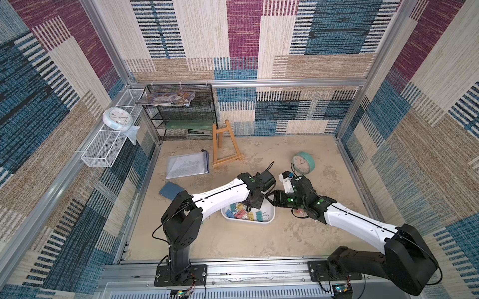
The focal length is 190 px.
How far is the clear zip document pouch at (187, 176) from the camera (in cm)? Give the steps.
True size ≈ 23.2 cm
Opposite edges: (166, 178), (208, 173)
Size in pixels = √((208 − 166)² + (178 − 173)²) = 42 px
Depth = focal length × true size / size in pixels = 190 × 23.2 / 42 = 105.0 cm
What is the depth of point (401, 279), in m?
0.425
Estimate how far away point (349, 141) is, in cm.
116.2
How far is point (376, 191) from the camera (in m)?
0.942
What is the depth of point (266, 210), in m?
0.905
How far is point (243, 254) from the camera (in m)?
0.797
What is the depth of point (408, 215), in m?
0.760
